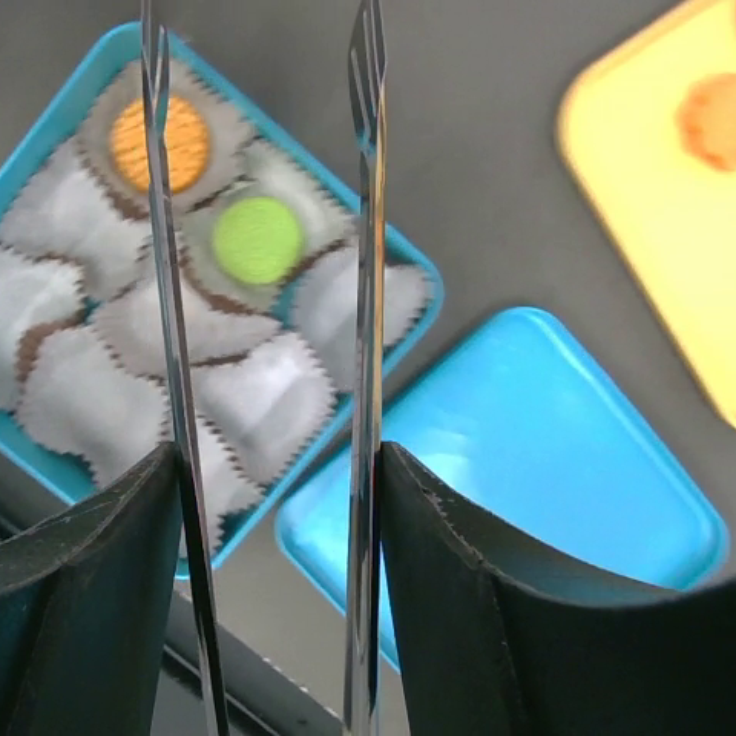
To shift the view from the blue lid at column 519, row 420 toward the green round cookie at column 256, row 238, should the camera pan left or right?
left
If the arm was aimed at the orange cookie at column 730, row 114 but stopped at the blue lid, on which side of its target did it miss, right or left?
left
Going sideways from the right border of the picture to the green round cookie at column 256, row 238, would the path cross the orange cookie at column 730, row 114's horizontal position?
yes
